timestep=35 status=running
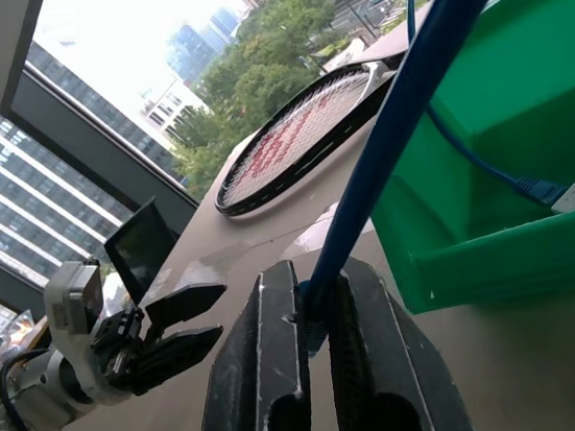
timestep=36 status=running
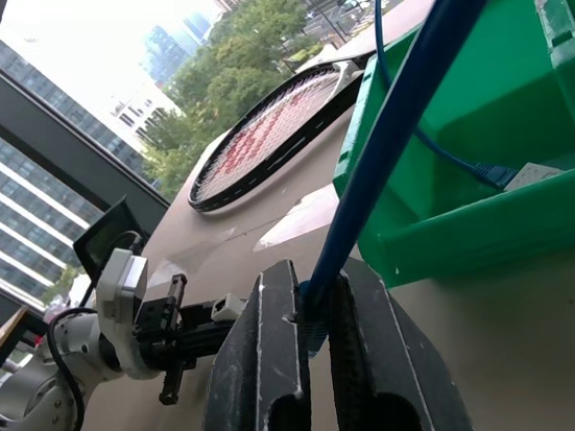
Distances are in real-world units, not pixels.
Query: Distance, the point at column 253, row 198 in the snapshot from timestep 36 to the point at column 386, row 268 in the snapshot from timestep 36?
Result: Approx. 331 mm.
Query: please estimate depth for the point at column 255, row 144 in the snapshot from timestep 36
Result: Approx. 659 mm.
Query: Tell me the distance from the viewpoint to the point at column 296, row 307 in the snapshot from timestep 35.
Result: Approx. 76 mm.
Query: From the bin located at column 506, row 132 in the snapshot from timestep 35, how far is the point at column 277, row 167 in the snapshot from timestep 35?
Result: Approx. 350 mm.
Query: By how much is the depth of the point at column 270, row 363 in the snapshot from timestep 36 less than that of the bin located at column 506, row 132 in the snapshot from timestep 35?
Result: 217 mm.
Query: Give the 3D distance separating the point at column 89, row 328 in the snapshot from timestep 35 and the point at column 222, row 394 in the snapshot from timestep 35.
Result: Approx. 293 mm.
